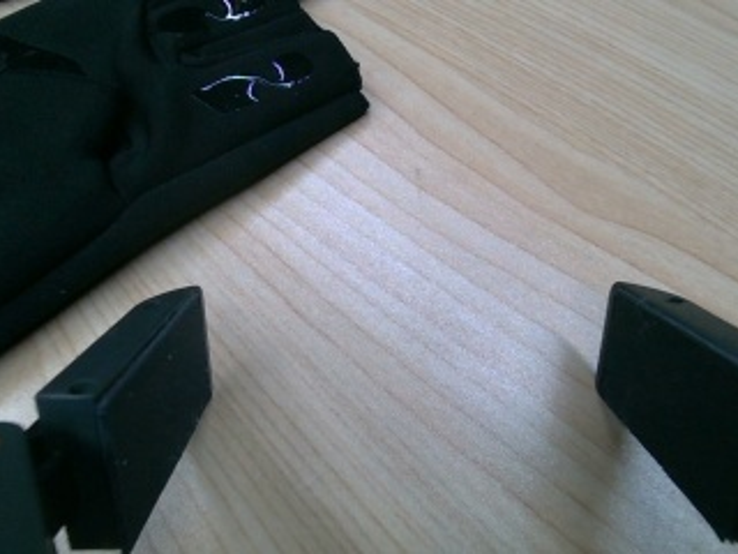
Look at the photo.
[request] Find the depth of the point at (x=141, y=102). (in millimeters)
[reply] 125 millimeters
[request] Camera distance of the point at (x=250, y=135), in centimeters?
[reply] 12.7 centimeters
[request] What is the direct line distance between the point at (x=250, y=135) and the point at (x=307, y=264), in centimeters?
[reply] 3.8 centimeters
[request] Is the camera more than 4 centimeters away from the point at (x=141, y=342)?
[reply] yes
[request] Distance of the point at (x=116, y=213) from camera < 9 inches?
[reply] yes
